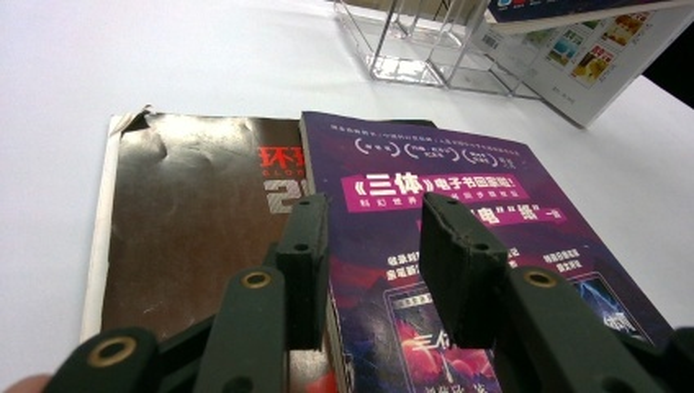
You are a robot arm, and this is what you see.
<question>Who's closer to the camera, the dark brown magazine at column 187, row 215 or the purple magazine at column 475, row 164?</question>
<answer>The dark brown magazine</answer>
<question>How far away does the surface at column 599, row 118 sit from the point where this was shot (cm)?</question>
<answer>38.9 centimeters</answer>
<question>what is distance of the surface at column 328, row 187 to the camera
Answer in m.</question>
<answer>0.187 meters</answer>
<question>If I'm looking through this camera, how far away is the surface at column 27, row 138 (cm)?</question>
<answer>17.4 centimeters</answer>
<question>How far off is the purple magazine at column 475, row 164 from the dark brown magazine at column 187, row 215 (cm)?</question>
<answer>18.1 centimeters</answer>
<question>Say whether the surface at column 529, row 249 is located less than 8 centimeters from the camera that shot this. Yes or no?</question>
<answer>No</answer>
